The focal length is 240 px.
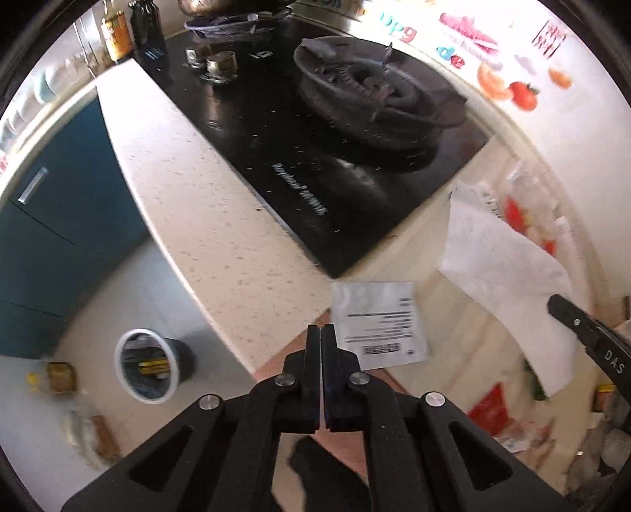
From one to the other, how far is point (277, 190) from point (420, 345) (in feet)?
0.67

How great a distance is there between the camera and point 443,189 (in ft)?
0.87

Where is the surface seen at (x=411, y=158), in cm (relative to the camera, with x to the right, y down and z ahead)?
(12.4, -13.8, 26.8)

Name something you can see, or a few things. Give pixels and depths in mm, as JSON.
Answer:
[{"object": "counter", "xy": [189, 205], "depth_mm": 208}, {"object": "burner", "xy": [366, 86], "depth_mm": 276}, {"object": "black hob", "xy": [315, 149], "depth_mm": 245}, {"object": "bin", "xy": [147, 366], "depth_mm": 648}, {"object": "silver sachet", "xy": [380, 319], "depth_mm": 207}]

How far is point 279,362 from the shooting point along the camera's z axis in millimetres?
183

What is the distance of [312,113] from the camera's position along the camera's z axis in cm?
26.3

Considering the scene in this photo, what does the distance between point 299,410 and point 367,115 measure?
0.963 ft

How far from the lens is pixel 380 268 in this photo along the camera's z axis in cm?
22.0

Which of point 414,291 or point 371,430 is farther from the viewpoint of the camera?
point 414,291

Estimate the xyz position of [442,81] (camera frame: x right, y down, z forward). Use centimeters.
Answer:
(21.6, -31.1, 26.9)

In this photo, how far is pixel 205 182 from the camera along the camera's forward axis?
217mm

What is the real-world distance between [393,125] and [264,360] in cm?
29.4

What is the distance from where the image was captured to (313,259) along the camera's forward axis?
0.689 feet

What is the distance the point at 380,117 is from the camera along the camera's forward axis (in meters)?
0.24

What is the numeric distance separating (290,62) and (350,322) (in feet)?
1.38

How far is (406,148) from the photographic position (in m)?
0.27

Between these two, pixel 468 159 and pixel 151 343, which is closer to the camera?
pixel 468 159

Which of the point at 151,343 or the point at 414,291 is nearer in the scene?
the point at 414,291
